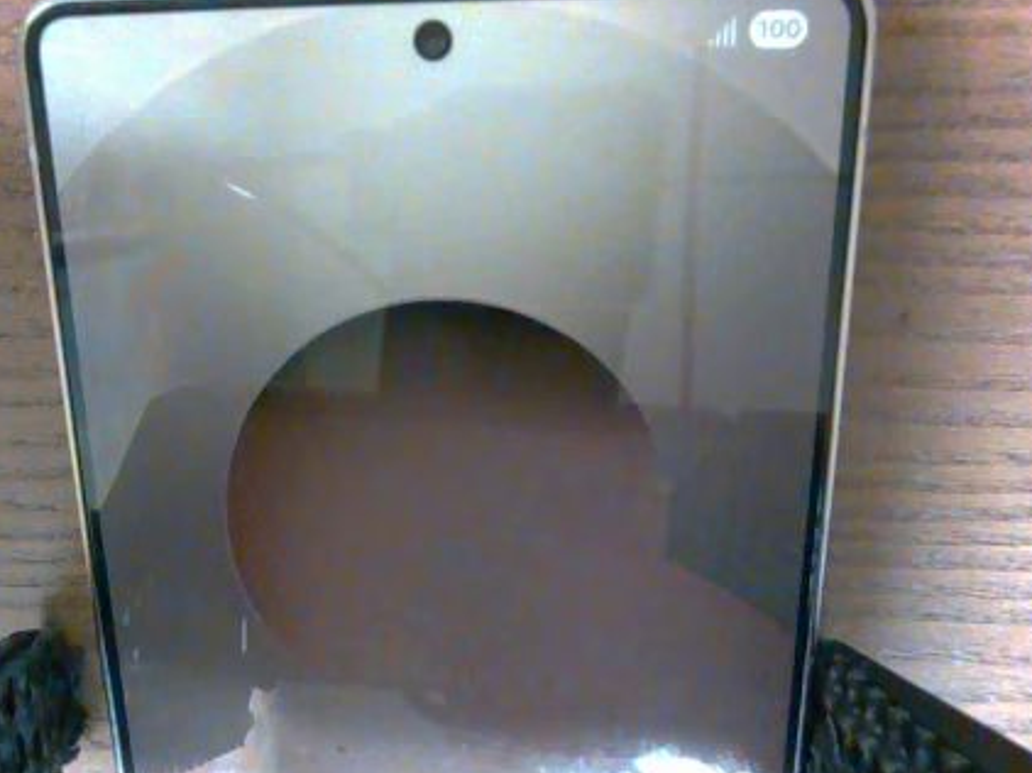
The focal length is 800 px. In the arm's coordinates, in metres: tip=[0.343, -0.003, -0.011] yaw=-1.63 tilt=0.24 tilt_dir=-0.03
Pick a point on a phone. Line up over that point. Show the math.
Phone: pixel (451, 206)
Where the gripper would land: (440, 683)
Error right in the image ≈ 0.001 m
Error up in the image ≈ 0.055 m
Image right, in the arm's axes = (cos(yaw), sin(yaw)) = (cos(-1.63), sin(-1.63)) = (-0.059, -0.998)
Image up, in the arm's axes = (-sin(yaw), cos(yaw)) = (0.998, -0.059)
Move = error right × image right + error up × image up = 0.001 × (-0.059, -0.998) + 0.055 × (0.998, -0.059) = (0.055, -0.004) m
Target = tip + move = (0.343, -0.003) + (0.055, -0.004) = (0.398, -0.007) m
Distance to move = √(0.055² + (-0.004)²) = 0.055 m
Lined up to begin with (within 0.02 m)? 0.055 ≥ 0.02, so no
